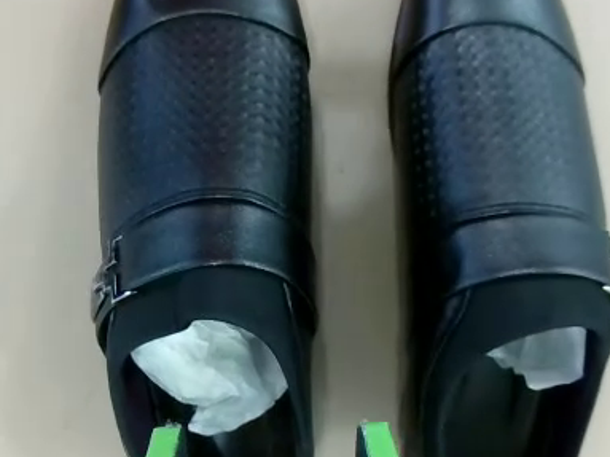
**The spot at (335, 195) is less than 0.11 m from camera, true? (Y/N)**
N

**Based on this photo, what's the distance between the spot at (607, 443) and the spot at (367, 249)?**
0.181 m

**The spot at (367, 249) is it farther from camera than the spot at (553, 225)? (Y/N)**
Y

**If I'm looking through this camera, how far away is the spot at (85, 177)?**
0.252 m

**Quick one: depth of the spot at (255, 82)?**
0.200 m

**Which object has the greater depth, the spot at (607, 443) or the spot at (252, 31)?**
the spot at (607, 443)

